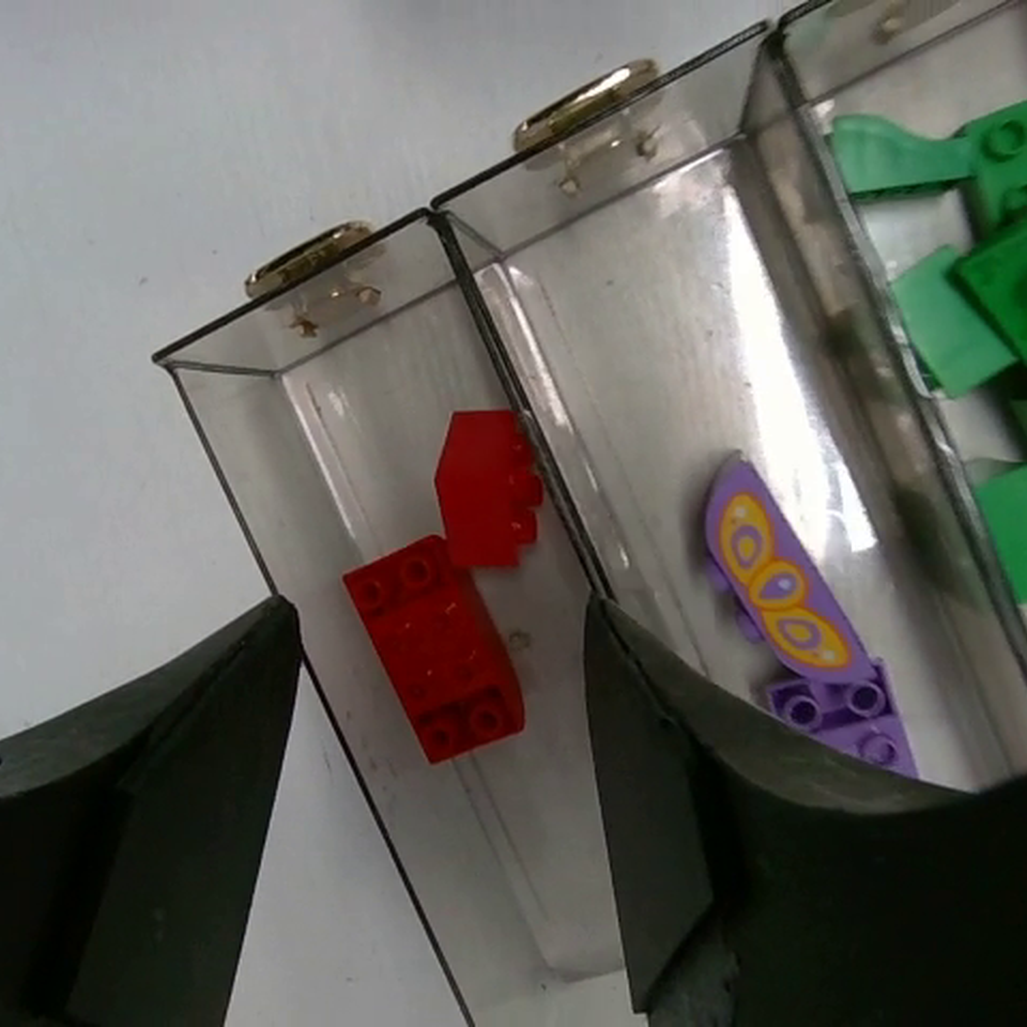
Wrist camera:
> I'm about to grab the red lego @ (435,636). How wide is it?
3.5 cm
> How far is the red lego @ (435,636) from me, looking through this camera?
24.8 cm
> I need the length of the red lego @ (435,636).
6.2 cm
